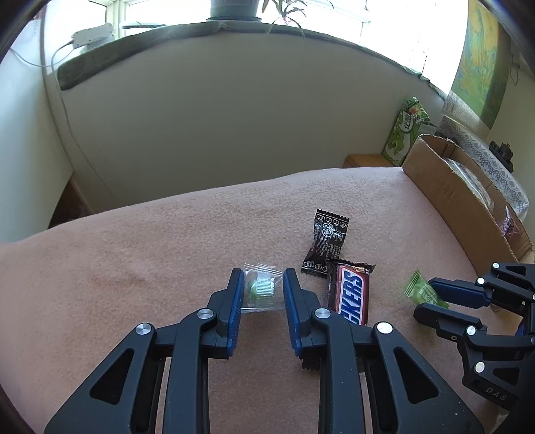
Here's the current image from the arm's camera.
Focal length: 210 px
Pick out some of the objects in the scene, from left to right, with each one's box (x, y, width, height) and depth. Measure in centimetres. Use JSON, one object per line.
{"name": "black candy packet", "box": [301, 209, 48, 68], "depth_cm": 15.2}
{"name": "Snickers bar", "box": [327, 260, 48, 66], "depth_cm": 11.2}
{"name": "green snack package", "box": [383, 97, 53, 70], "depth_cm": 57.9}
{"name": "green snack package", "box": [404, 269, 45, 40], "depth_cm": 11.3}

